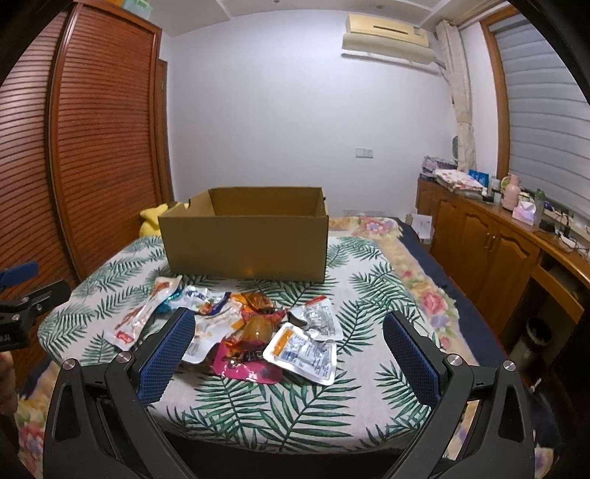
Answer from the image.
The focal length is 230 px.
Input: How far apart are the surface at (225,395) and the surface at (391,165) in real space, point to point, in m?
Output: 2.274 m
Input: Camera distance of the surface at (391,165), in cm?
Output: 197.6 cm
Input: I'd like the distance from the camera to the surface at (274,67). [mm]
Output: 1645 mm
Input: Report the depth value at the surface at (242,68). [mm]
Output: 1655 mm
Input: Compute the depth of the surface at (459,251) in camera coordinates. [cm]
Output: 132.5 cm
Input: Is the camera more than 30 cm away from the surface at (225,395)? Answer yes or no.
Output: no
